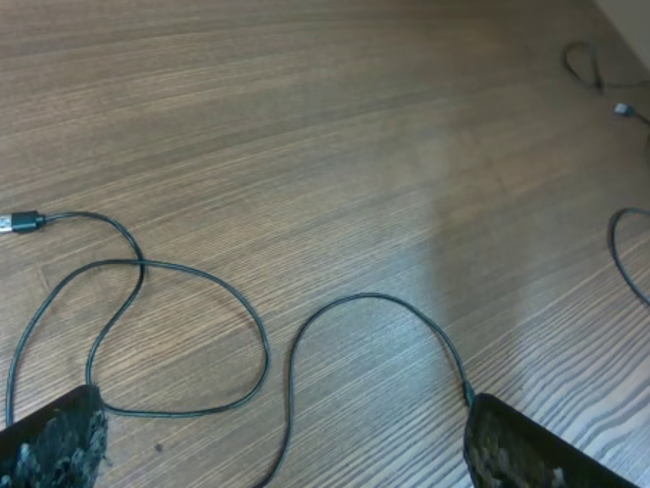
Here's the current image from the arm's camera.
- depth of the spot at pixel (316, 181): 17.7 in.
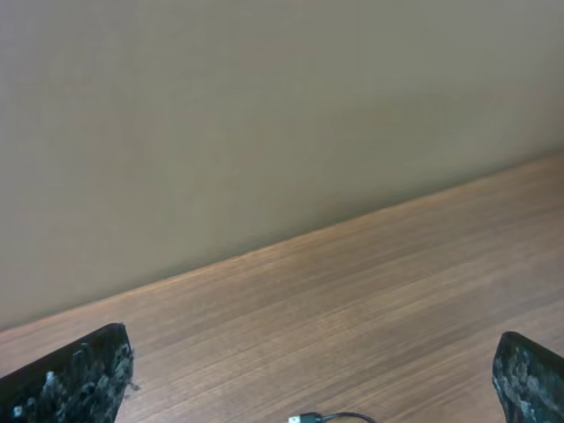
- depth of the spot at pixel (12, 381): 2.7 in.
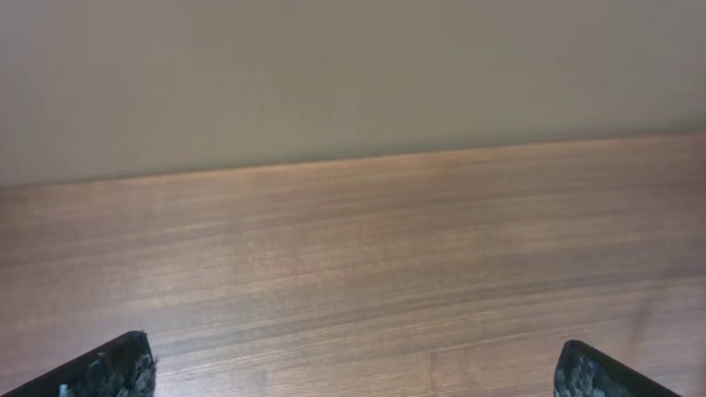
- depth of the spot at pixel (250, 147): 22.9 in.
